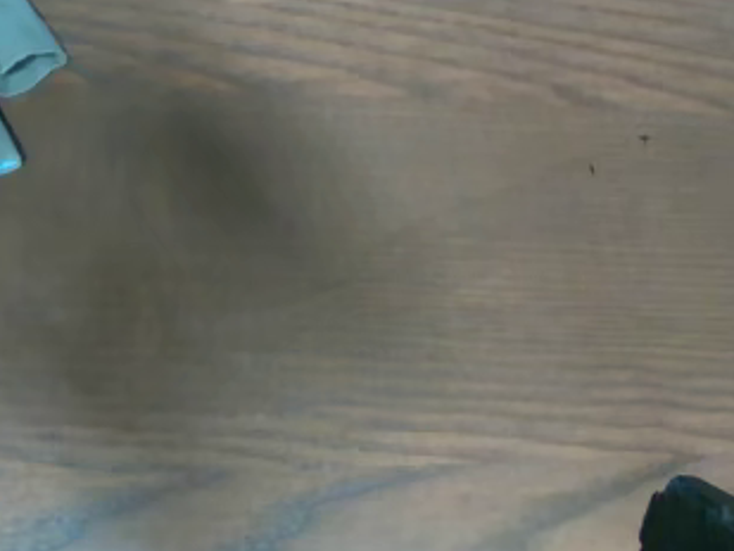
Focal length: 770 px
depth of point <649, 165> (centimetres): 41.9
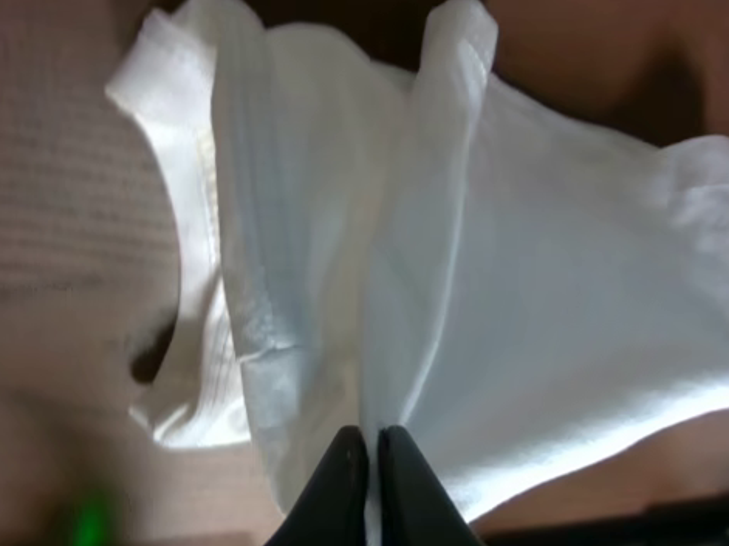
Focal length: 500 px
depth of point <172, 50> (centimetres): 14.9
